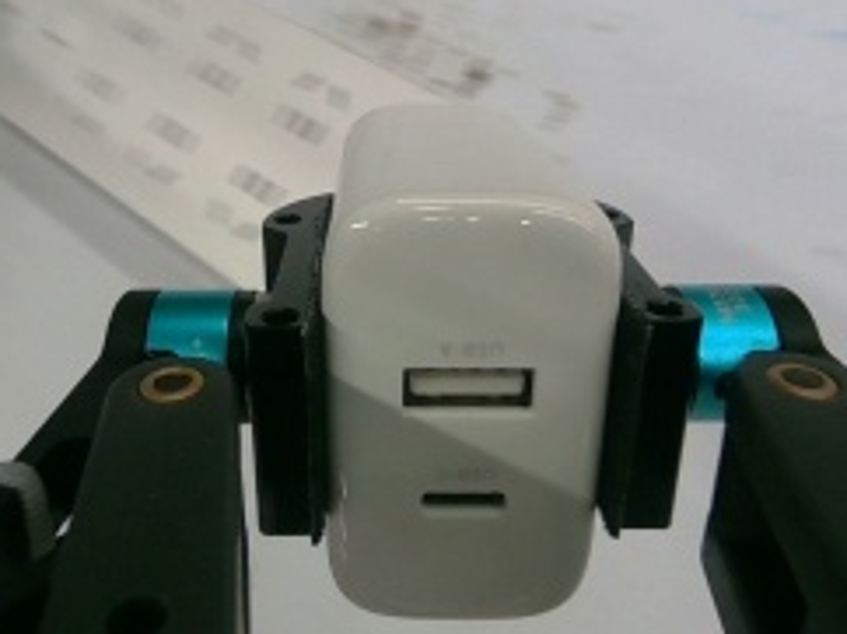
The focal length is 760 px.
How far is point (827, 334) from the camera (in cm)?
21.8
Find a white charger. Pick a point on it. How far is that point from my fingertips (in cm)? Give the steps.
Where the fingertips would meet: pixel (419, 257), depth ≈ 11.2 cm
White charger: pixel (470, 288), depth ≈ 7.6 cm
Ahead = object depth - fingertip depth = 7.6 - 11.2 = -3.6 cm
Right of the fingertips ≈ 0.2 cm
Down from the fingertips ≈ 0.1 cm
Distance = √(ahead² + right² + down²) = √((-3.6)² + 0.2² + 0.1²) = 3.6 cm
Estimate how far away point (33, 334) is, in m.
0.297
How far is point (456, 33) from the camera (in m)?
0.282
